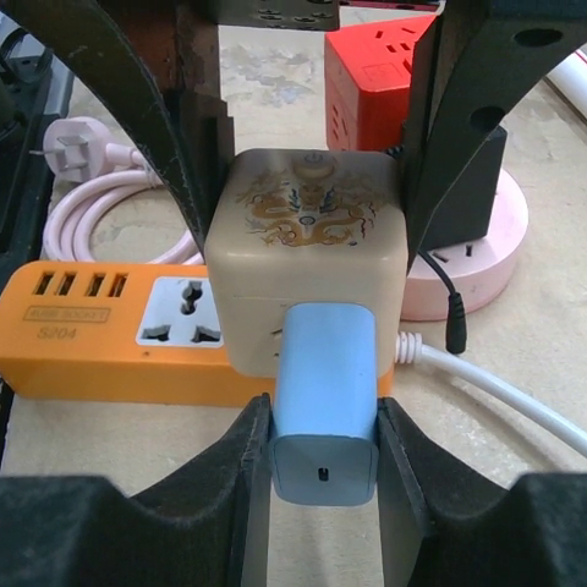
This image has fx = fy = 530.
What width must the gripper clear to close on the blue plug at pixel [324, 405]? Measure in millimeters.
24
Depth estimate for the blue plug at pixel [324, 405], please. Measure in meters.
0.125
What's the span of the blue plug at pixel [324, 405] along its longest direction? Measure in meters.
0.055
